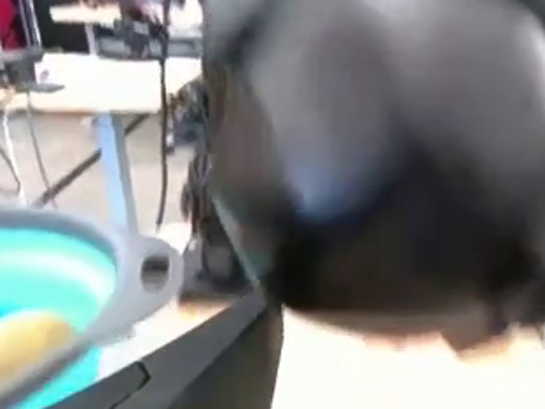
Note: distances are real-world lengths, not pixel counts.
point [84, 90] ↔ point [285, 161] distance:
2.066 metres
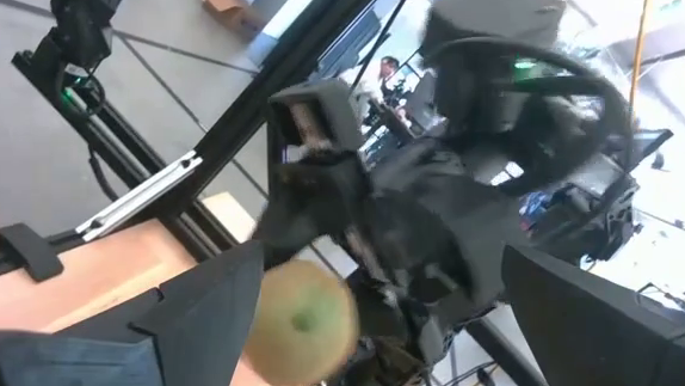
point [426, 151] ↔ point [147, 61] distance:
2.989 metres
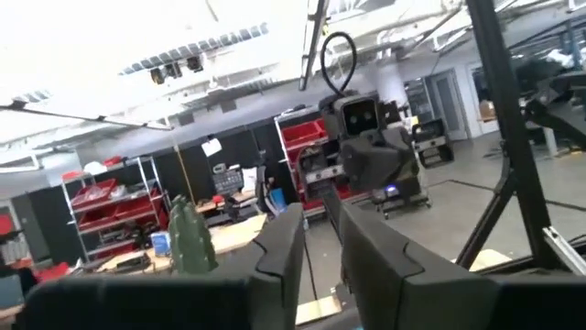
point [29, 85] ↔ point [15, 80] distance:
0.160 metres
